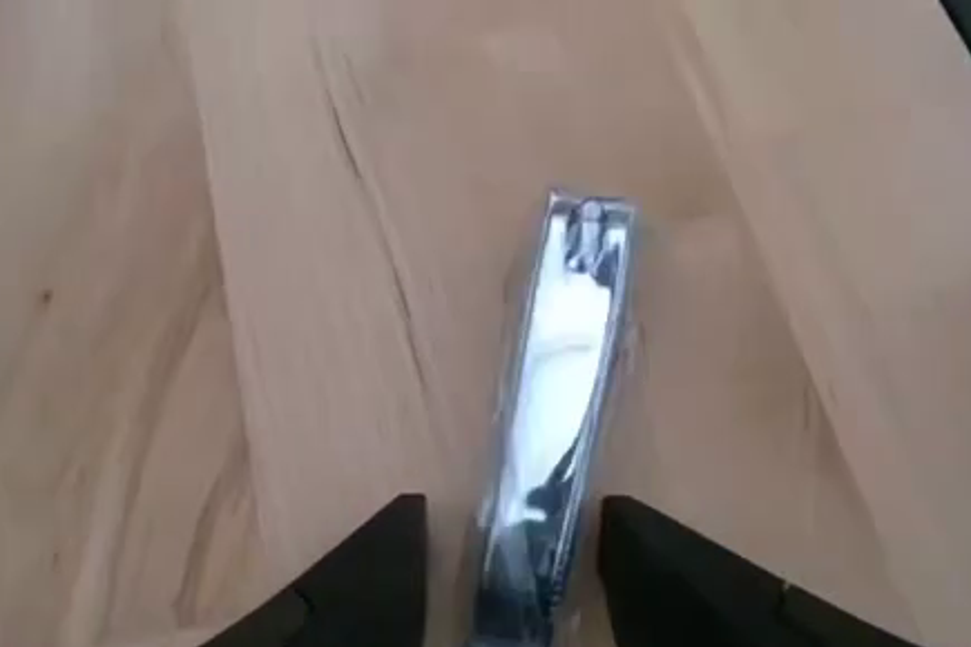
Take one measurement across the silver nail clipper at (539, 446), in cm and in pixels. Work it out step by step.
Physical size ≈ 1.2 cm
Edge pixels: (501, 438), (591, 457)
Size in pixels = sqrt((591 - 501)^2 + (457 - 438)^2) = 92 px
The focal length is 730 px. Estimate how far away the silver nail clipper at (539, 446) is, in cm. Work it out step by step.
Distance = focal length * physical size / size in pixels = 730 * 1.2 / 92 = 9.5 cm
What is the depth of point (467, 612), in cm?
9.6
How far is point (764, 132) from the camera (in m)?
0.123
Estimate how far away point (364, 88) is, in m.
0.126
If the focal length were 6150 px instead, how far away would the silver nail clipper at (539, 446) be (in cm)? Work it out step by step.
Distance = focal length * physical size / size in pixels = 6150 * 1.2 / 92 = 80.2 cm
